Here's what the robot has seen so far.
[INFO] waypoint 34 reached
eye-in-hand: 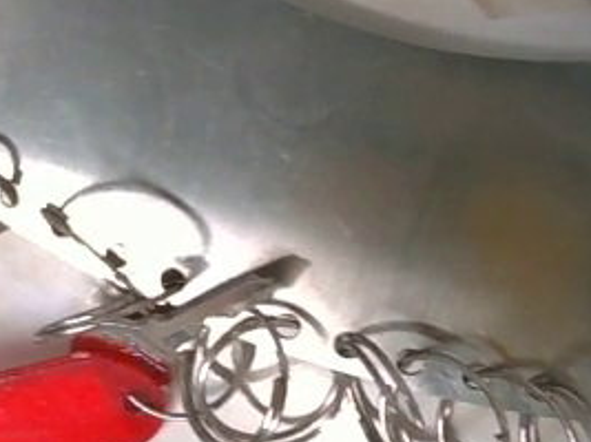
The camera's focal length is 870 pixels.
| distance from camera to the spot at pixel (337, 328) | 13.8 cm |
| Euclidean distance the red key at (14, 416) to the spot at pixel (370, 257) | 6.3 cm |
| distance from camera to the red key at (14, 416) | 14.3 cm |
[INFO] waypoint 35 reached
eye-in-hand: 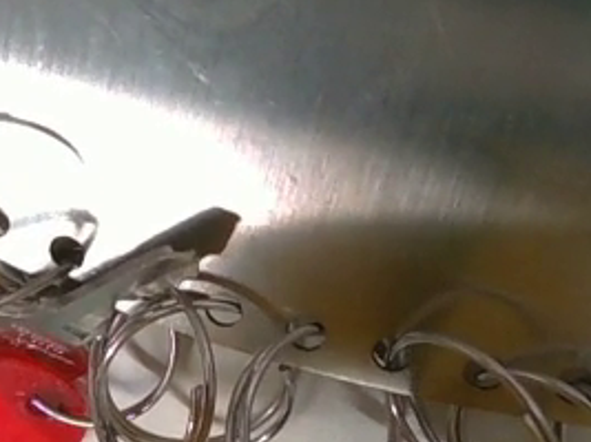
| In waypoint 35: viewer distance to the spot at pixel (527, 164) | 8.9 cm |
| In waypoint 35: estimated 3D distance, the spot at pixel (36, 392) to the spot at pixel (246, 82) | 4.7 cm |
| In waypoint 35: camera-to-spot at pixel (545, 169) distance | 8.9 cm |
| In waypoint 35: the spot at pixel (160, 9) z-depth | 9.2 cm |
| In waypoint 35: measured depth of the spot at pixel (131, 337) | 10.8 cm |
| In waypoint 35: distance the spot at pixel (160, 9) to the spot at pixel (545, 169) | 4.4 cm |
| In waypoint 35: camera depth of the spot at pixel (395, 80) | 8.9 cm |
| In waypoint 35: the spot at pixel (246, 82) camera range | 9.3 cm |
